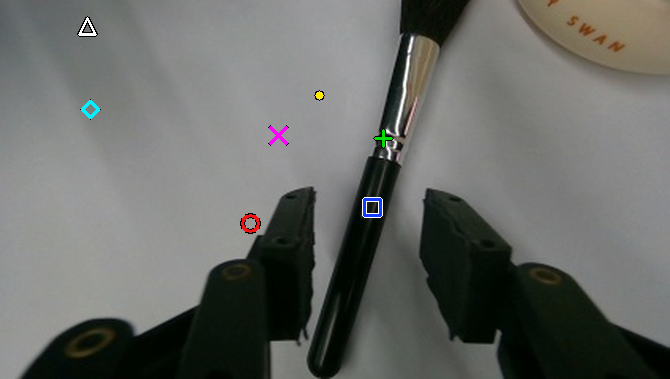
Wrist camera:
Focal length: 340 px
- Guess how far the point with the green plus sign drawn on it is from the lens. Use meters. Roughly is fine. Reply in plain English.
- Maybe 0.12 metres.
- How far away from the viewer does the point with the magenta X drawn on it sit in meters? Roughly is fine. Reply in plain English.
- 0.13 metres or so.
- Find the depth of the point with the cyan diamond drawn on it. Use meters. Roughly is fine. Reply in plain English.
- Maybe 0.15 metres.
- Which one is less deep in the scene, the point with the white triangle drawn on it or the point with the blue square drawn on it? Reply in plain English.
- The point with the blue square drawn on it, it seems.
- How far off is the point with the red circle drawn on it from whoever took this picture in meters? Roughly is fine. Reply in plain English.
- It's roughly 0.13 metres from the lens.
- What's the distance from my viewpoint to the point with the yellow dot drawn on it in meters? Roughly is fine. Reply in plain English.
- I'd estimate 0.13 metres.
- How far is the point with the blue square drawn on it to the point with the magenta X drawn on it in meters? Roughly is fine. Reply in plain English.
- The distance is about 0.05 metres.
